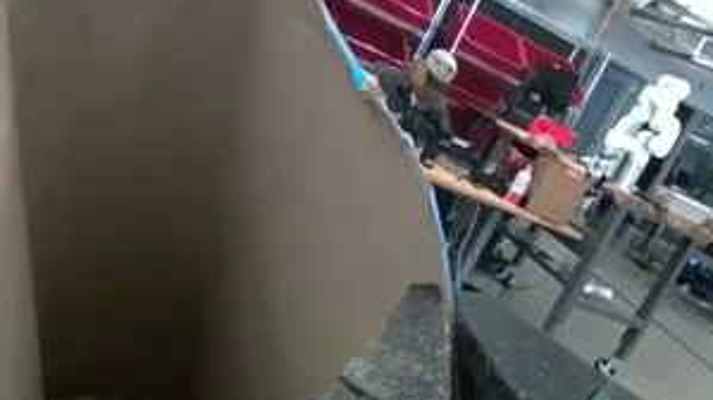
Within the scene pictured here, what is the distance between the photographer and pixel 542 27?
5108 mm

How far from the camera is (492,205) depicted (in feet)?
11.352

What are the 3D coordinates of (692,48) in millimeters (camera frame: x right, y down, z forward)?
(2357, -1062, 5318)

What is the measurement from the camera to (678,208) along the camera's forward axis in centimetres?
388.7

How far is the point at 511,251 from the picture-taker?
185.00 inches

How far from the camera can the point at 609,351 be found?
4.230 metres

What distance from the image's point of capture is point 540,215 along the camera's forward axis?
11.782 ft

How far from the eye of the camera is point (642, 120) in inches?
142.67

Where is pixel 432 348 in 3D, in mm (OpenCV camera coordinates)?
(8, 16, 83)

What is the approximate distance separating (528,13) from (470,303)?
524.8 cm

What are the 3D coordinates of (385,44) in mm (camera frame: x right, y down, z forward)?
(175, -946, 4634)

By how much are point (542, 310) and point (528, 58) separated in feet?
5.544

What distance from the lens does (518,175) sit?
364.4cm

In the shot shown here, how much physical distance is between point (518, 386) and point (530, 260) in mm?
4775

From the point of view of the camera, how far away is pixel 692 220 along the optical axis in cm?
391.1
